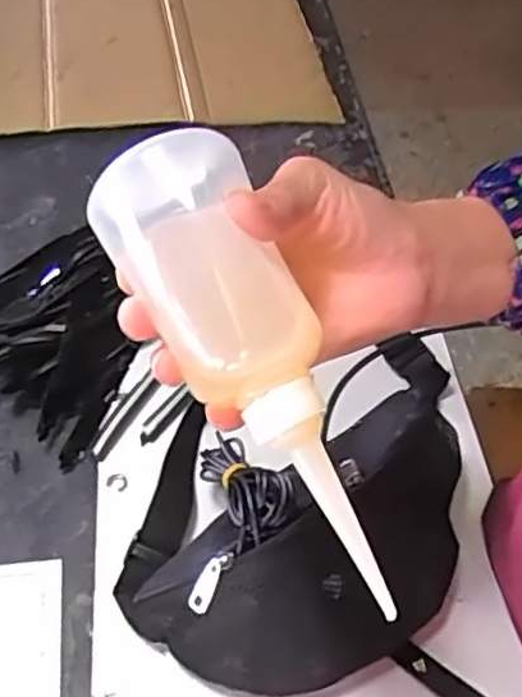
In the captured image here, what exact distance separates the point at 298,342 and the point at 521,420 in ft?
2.500

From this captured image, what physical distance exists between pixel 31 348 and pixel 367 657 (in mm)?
366

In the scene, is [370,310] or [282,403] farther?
[370,310]

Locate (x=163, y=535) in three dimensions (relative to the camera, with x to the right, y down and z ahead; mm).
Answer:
(-73, 140, 553)

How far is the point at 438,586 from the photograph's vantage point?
20.56 inches

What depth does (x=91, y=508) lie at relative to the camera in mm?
580

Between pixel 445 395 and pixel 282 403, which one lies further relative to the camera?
pixel 445 395

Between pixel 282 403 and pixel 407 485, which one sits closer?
pixel 282 403

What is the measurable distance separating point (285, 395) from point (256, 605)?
0.809 feet

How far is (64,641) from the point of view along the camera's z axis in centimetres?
51.4

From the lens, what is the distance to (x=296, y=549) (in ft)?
1.490

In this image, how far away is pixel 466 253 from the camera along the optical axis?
327 millimetres

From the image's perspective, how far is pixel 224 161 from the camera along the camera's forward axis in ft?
0.958

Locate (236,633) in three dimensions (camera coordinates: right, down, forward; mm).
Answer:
(-16, 179, 465)

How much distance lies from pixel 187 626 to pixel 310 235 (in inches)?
11.35

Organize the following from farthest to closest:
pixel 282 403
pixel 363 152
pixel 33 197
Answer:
pixel 363 152 → pixel 33 197 → pixel 282 403

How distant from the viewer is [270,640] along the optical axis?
467 mm

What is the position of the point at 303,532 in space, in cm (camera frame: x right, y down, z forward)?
(2.6, 11.3, 45.4)

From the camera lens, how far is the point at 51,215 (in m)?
0.775

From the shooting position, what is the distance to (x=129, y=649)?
501mm

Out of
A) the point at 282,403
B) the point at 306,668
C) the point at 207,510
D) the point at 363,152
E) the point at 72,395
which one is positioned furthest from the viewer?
the point at 363,152

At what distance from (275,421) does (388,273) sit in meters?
0.088

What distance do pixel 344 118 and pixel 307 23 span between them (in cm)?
20.2
